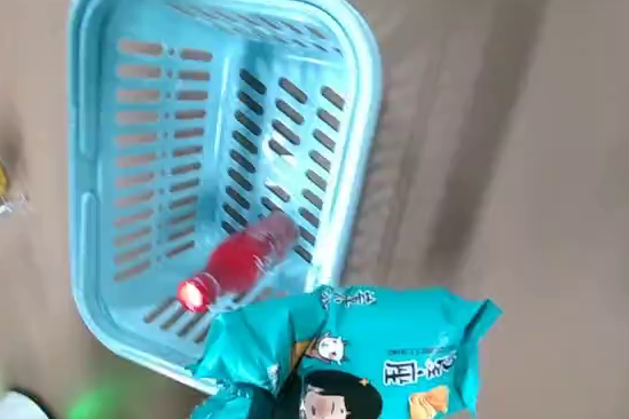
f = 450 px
Input: I'm trying to figure out if the chips bag or the cola bottle is closer to the camera. Which?
A: the cola bottle
B: the chips bag
Output: B
Input: The cola bottle: how wide?
A: 5 centimetres
B: 3 centimetres
Output: A
